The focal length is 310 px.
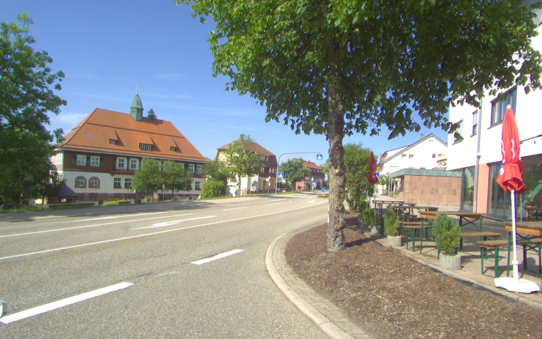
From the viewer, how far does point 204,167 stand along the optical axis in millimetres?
64623

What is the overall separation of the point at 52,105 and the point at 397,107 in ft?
60.9

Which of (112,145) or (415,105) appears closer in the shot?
(415,105)

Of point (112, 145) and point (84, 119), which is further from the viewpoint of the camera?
point (84, 119)

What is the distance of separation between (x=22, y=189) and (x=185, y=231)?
41.4 meters

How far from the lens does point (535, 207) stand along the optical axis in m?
9.92

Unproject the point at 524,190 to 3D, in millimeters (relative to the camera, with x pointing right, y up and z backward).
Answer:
(3188, -250, -3774)

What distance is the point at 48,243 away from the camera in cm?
797

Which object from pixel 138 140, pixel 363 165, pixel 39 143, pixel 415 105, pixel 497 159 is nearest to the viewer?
pixel 415 105

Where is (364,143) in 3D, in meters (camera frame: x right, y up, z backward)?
(4.86, 1.30, -15.90)

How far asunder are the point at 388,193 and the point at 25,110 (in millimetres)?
61583

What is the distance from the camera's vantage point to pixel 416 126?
7763 mm

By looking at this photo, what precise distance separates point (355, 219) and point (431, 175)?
2218cm

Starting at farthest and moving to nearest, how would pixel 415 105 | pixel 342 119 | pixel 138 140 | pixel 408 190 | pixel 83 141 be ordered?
pixel 138 140
pixel 83 141
pixel 408 190
pixel 415 105
pixel 342 119

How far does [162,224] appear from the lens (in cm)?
1199

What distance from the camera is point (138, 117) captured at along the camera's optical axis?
67.3 m

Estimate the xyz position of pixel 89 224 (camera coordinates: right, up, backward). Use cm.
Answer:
(-658, -192, -1141)

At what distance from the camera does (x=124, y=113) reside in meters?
66.3

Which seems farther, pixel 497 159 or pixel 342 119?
pixel 497 159

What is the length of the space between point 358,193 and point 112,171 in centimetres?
5344

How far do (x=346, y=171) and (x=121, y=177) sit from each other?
61018 mm

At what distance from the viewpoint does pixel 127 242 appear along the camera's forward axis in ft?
27.0

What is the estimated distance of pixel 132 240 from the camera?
8551 millimetres
